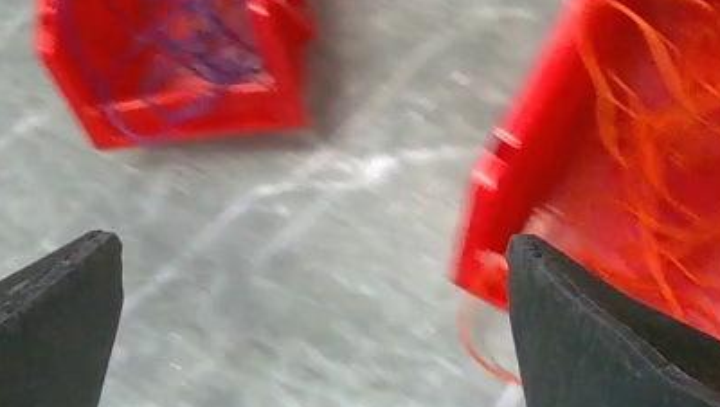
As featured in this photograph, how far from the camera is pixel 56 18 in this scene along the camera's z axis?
0.373m

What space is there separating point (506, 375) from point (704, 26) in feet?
0.590

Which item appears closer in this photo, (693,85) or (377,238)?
(693,85)

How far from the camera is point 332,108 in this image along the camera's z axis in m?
0.410

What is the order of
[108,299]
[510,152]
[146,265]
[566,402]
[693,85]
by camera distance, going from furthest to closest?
[146,265], [693,85], [510,152], [108,299], [566,402]

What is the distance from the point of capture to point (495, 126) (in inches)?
15.09

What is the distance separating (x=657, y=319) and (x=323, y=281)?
0.994 ft

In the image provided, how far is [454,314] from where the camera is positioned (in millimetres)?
376

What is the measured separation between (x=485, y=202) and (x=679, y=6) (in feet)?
0.437

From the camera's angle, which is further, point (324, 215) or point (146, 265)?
point (146, 265)

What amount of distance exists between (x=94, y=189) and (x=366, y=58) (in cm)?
17.4

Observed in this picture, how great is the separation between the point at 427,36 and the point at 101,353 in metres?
0.297

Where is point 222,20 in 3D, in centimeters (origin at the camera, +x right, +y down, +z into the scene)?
(-7.7, -10.2, 42.9)

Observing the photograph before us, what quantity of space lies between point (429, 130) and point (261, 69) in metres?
0.097

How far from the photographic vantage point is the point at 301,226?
1.328 ft

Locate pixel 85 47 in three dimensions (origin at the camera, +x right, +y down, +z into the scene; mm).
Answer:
(-142, -80, 394)

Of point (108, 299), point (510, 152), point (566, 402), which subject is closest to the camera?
point (566, 402)

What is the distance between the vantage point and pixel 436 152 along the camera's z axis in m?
0.390

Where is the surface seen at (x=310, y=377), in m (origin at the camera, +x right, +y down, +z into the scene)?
(-0.025, 0.085, 0.392)

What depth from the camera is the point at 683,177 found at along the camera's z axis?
34.0cm

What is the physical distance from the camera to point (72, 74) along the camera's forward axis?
38.2 cm

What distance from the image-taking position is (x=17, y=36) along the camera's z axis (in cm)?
47.9

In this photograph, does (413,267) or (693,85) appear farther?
(413,267)
